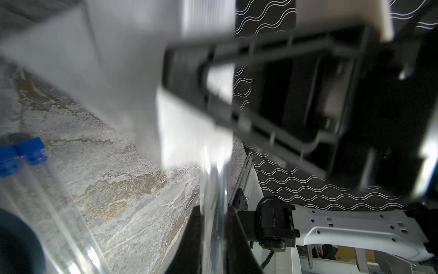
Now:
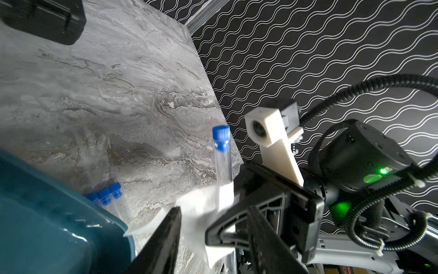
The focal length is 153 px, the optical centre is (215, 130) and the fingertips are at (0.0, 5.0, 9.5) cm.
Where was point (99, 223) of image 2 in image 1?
out of view
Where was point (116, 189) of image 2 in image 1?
[34, 150]
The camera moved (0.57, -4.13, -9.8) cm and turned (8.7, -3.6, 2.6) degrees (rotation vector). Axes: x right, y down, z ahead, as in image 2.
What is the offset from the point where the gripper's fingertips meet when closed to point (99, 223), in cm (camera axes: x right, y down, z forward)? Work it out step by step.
Match in image 1: out of view, so can't triangulate
Estimated depth ≈ 18.1 cm
Right of the camera ≈ -13.7 cm
Down from the camera ≈ 10.3 cm
Offset = (right, down, depth) − fingertips = (-13.7, 10.3, 18.1) − (0.0, 5.0, 9.5) = (-13.7, 5.3, 8.6) cm
Would closing now pinch that exact spot? no
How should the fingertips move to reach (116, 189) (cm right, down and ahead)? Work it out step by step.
Match in image 1: (34, 150)
Lens distortion: small
Corrected for the turn = (34, 150) rotated by (-8.7, 3.6, -2.6) degrees = (51, 180)
Shift in x = 51 − 116 = -65 px
Pixels from centre = 51 − 215 = -164 px
Depth = (focal length × move right − pixels from centre × move ahead) / shift = (153 × 0.57 − (-164) × (-9.8)) / (-65) = (87.21 − 1607.2) / (-65) = -1519.99 / (-65) = 23.4 cm
Right of the camera ≈ -15.1 cm
Down from the camera ≈ 8.6 cm
Offset = (right, down, depth) − fingertips = (-15.1, 8.6, 23.4) − (0.0, 5.0, 9.5) = (-15.1, 3.6, 13.9) cm
Would closing now pinch that exact spot? no
